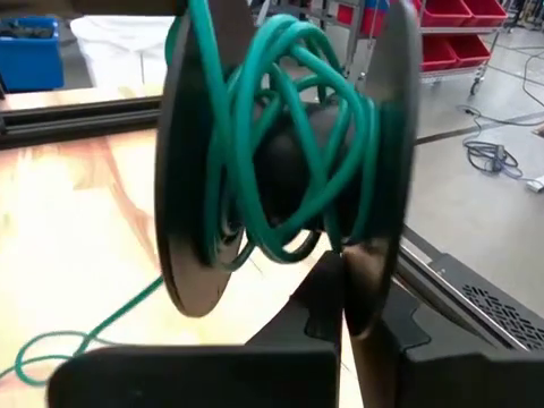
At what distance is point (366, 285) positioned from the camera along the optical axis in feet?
0.236

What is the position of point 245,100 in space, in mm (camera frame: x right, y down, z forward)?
(-5, -21, 77)

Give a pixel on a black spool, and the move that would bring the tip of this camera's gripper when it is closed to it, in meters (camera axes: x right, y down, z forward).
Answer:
(287, 170), offset (-0.018, -0.027, -0.022)

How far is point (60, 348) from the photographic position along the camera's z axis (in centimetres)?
26.9

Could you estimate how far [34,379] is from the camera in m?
0.251

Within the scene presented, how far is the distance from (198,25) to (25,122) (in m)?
0.531

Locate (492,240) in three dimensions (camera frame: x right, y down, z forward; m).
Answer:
(1.025, 0.172, 1.598)

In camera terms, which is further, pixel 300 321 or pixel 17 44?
pixel 17 44

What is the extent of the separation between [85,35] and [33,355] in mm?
1654

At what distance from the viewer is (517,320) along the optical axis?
1.694 ft

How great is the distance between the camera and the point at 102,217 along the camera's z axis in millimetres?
386

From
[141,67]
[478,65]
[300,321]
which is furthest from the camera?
[478,65]

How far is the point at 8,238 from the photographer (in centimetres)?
35.4

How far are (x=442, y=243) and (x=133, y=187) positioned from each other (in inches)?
58.12

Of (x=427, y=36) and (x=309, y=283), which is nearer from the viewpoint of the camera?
(x=309, y=283)

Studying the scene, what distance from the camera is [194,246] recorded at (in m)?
0.084

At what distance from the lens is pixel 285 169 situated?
8.6 cm

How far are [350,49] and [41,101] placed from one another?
3110mm
